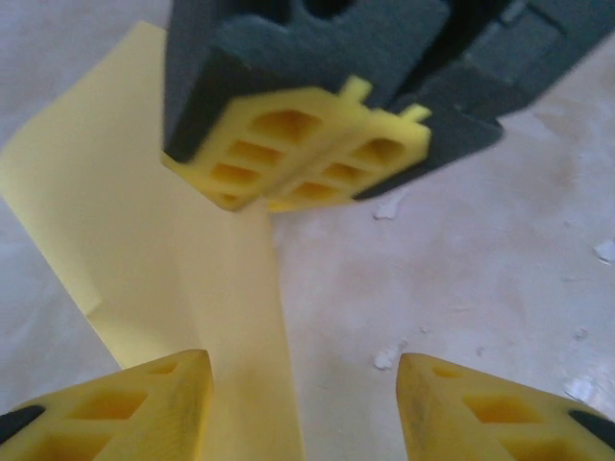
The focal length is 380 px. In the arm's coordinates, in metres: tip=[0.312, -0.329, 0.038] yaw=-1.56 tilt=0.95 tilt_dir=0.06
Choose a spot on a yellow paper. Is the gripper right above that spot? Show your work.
Yellow paper: at (169, 274)
Spot straight below the gripper: (309, 383)
Offset right in the image ≈ -0.050 m
Offset up in the image ≈ 0.037 m
Image right, in the arm's axes = (cos(yaw), sin(yaw)) = (cos(-1.56), sin(-1.56)) = (0.011, -1.000)
Image up, in the arm's axes = (-sin(yaw), cos(yaw)) = (1.000, 0.011)
Move = offset right × image right + offset up × image up = -0.050 × (0.011, -1.000) + 0.037 × (1.000, 0.011) = (0.036, 0.050) m
New position = tip + move = (0.312, -0.329) + (0.036, 0.050) = (0.348, -0.279) m
Distance to move = √(0.036² + 0.050²) = 0.062 m
Lined up (within 0.02 m)? 0.062 ≥ 0.02, so no
